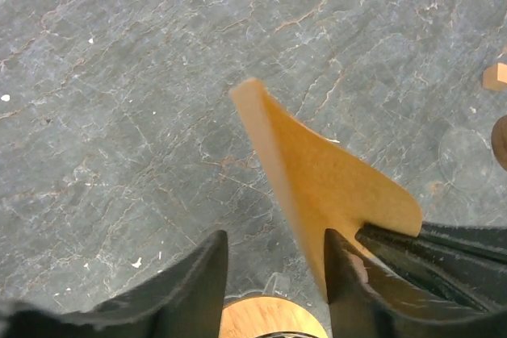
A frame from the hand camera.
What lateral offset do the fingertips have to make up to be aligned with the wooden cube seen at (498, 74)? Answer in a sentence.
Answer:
The TCP must translate sideways to align with the wooden cube seen at (498, 74), by 287 millimetres right.
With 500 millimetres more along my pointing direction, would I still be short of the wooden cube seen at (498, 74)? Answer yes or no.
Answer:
No.
